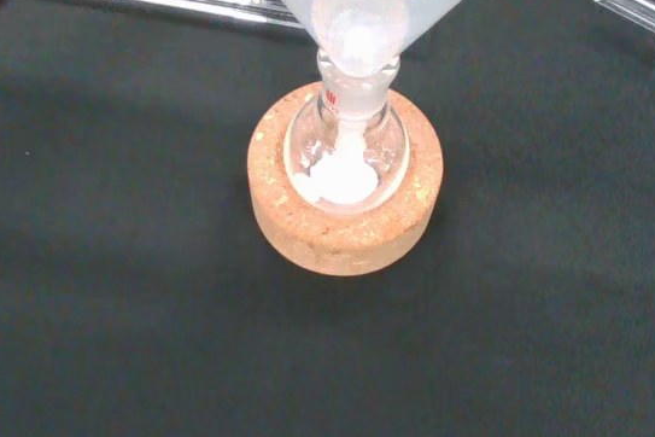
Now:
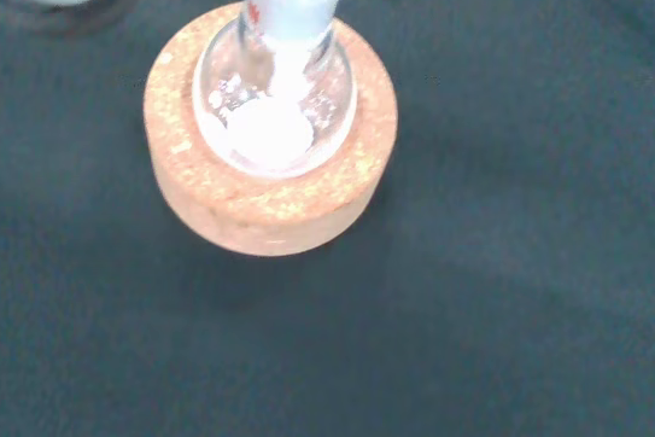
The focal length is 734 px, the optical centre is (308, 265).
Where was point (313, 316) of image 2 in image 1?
[397, 318]
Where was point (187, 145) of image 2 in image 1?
[285, 198]
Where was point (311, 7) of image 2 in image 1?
[373, 88]
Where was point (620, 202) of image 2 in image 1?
[635, 194]
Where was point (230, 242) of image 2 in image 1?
[325, 267]
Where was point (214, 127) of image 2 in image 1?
[303, 182]
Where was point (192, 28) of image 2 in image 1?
[274, 110]
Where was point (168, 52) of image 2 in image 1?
[259, 131]
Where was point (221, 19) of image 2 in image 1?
[295, 101]
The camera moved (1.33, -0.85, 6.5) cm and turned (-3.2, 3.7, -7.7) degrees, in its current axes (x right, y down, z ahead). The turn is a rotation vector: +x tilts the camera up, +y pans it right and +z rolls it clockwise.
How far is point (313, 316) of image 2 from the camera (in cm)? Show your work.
In image 1: (397, 318)
Lens distortion: small
With the camera's turn undone = (397, 318) rotated by (3.2, -3.7, 7.7) degrees = (344, 285)
Disparity in x = 344 − 313 = 31 px
Pixels from centre = 344 − 308 = 36 px
Depth = (focal length × move right − pixels from centre × move ahead) / disparity = (734 × 1.33 − 36 × 6.5) / 31 = (976.22 − 234) / 31 = 742.22 / 31 = 23.9 cm
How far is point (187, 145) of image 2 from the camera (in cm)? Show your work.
In image 1: (285, 198)
Lens distortion: small
With the camera's turn undone = (285, 198) rotated by (3.2, -3.7, 7.7) degrees = (249, 150)
Disparity in x = 249 − 187 = 62 px
Pixels from centre = 249 − 308 = -59 px
Depth = (focal length × move right − pixels from centre × move ahead) / disparity = (734 × 1.33 − (-59) × 6.5) / 62 = (976.22 − (-383.5)) / 62 = 1359.72 / 62 = 21.9 cm
